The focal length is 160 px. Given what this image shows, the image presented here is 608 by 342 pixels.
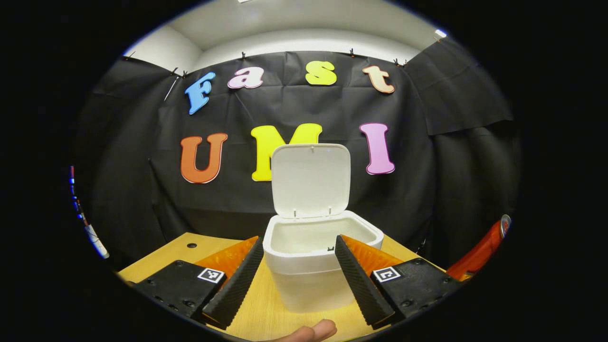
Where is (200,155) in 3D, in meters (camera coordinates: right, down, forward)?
(-0.519, -0.108, 0.650)

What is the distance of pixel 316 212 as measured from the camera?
1.159 ft

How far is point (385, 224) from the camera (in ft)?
2.251

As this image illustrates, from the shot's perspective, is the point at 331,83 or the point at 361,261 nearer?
the point at 361,261

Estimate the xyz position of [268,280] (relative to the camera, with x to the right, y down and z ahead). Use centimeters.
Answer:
(-10.8, 38.7, 36.4)

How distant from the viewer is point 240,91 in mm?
677

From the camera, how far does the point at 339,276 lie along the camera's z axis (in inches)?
6.84

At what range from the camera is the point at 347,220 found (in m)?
0.332

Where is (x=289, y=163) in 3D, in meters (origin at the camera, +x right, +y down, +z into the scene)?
(-0.028, -0.025, 0.338)

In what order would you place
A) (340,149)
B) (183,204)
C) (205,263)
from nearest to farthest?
(205,263) → (340,149) → (183,204)

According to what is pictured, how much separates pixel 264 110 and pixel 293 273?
0.754 metres

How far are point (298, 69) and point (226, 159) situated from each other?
715 mm

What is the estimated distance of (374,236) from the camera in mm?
212

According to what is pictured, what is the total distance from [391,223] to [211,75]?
1.485 metres

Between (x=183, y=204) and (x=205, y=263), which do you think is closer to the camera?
(x=205, y=263)

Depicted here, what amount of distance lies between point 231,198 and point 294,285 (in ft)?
1.883

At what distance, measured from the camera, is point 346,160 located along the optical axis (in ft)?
1.142

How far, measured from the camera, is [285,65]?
695 millimetres

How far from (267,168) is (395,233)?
31.68 inches

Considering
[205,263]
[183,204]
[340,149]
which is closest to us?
[205,263]

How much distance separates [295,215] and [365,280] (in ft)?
0.958

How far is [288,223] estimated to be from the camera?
331 mm

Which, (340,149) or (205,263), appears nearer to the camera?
(205,263)
